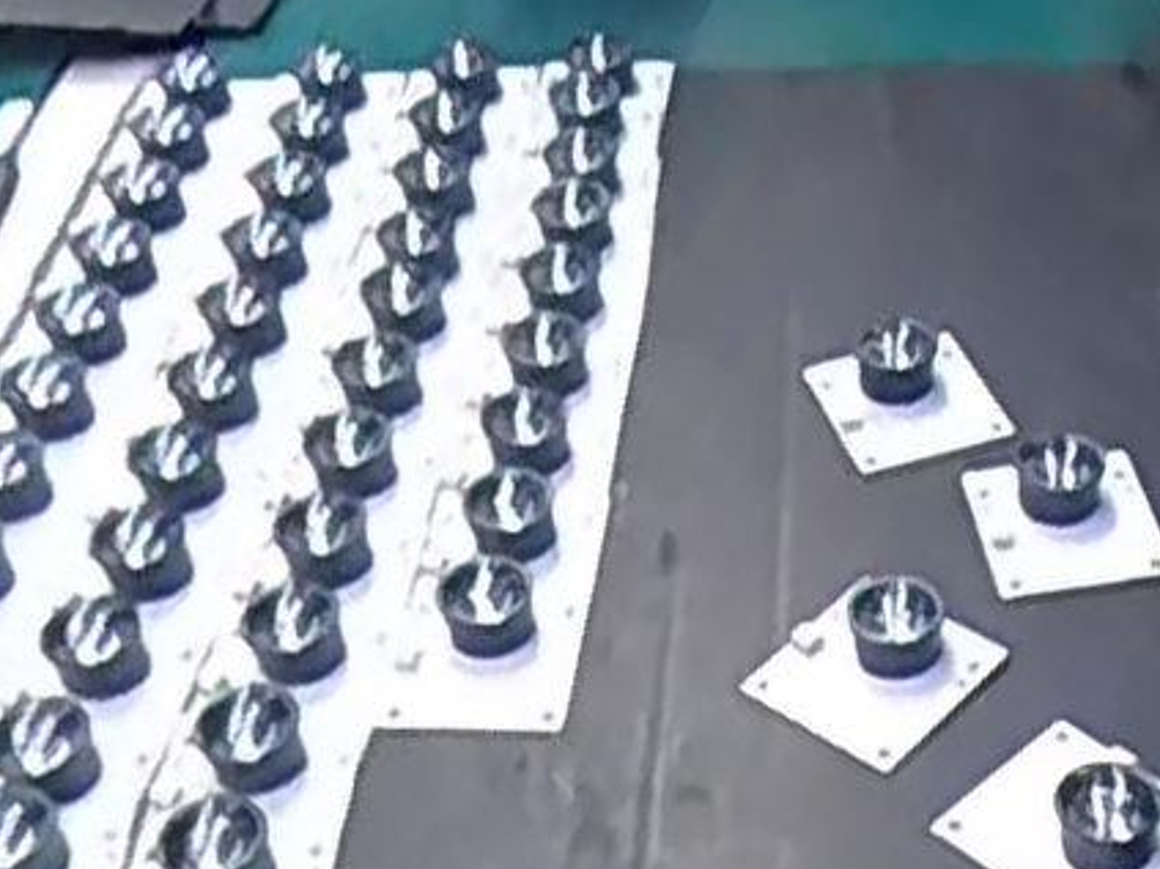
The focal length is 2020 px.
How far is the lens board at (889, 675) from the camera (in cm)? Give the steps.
Opposite edges: (934, 587), (797, 727)
Physical size ≈ 4.6 cm
Apparent size = √((934 − 797)² + (727 − 587)²) = 196 px
Depth = focal length × physical size ÷ apparent size = 2020 × 4.6 ÷ 196 = 47.4 cm
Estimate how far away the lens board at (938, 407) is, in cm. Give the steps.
Opposite edges: (885, 320), (963, 452)
Physical size ≈ 4.1 cm
Apparent size = √((963 − 885)² + (452 − 320)²) = 153 px
Depth = focal length × physical size ÷ apparent size = 2020 × 4.1 ÷ 153 = 54.1 cm
